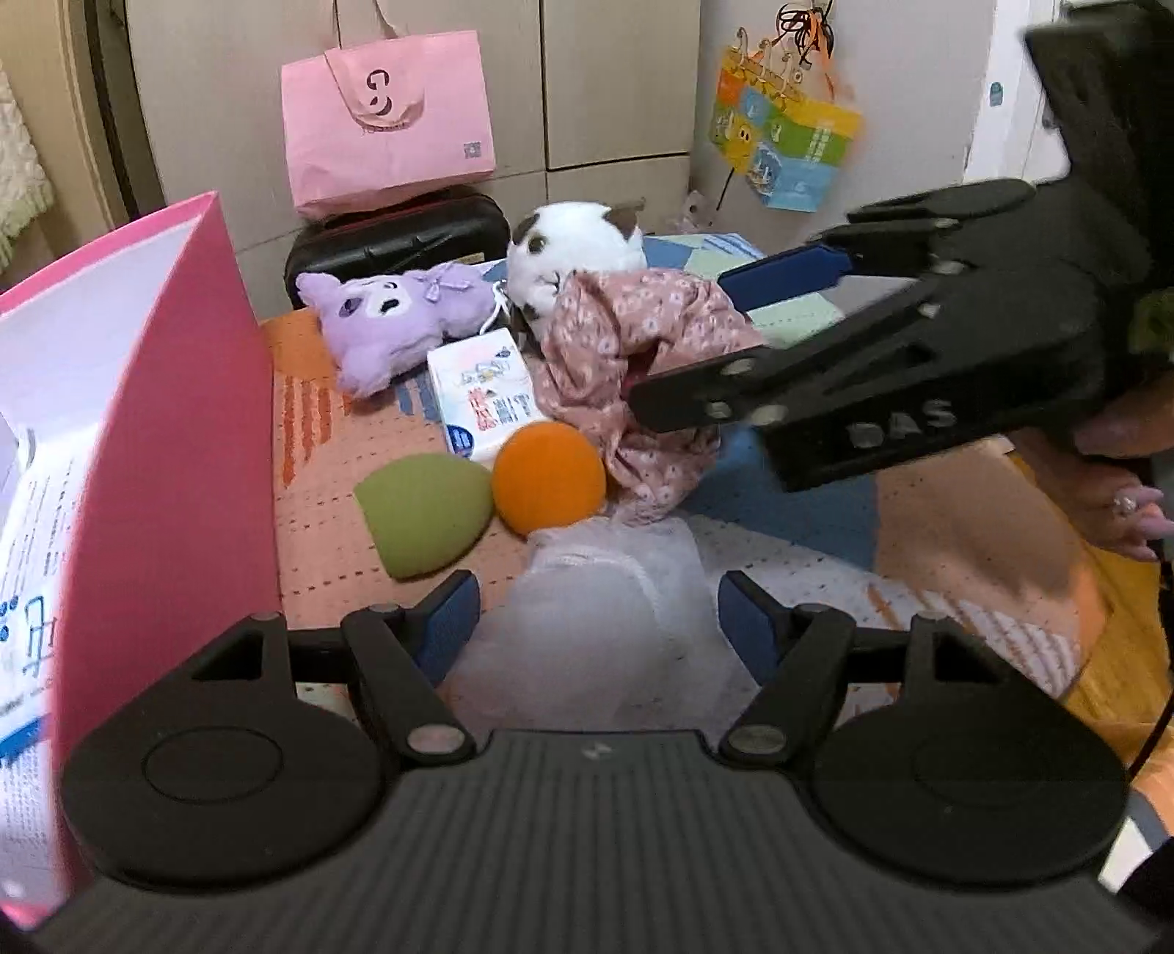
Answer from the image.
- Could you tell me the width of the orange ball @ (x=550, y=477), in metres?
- around 0.037 m
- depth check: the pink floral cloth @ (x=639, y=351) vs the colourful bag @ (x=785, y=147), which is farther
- the colourful bag
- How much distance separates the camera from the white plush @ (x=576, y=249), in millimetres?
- around 226 mm
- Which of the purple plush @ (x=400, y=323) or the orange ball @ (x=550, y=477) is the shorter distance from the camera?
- the orange ball
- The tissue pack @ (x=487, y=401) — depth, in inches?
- around 8.5 in
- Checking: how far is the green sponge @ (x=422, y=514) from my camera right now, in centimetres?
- around 16.8 cm
